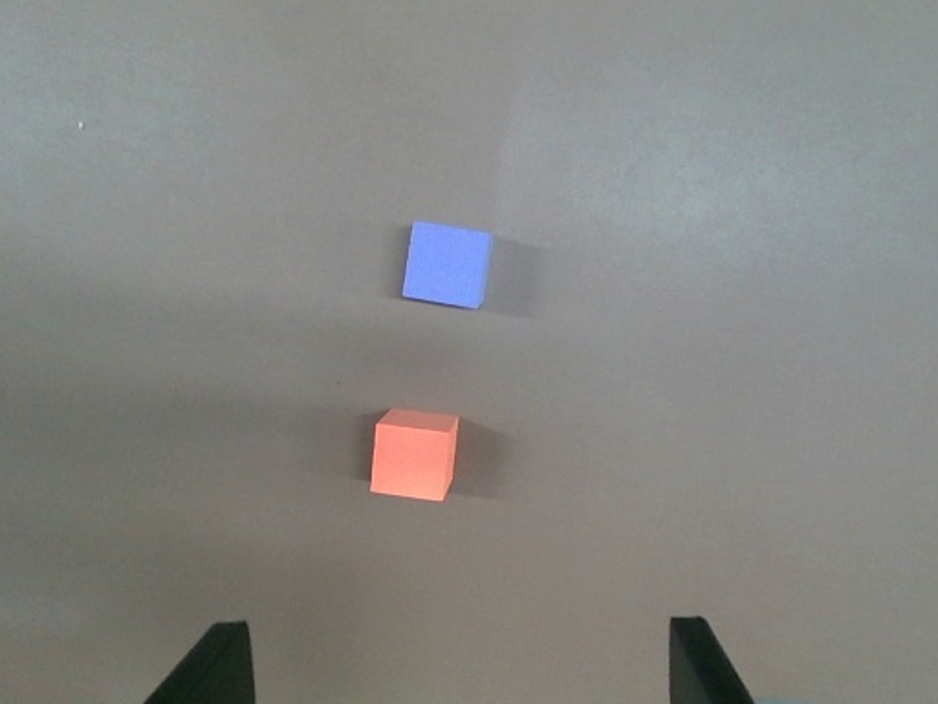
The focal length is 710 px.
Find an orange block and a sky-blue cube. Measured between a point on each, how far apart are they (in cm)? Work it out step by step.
Orange block: at (413, 439), depth ≈ 58.9 cm
Sky-blue cube: at (449, 259), depth ≈ 56.1 cm
Gap in the image plane ≈ 14.8 cm
Depth gap = 58.9 - 56.1 = 2.8 cm
Distance = √(gap in the image plane² + depth gap²) = √(14.8² + 2.8²) = 15.1 cm
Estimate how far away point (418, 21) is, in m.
0.587
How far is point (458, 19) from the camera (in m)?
0.584
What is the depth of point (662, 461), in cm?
64.1
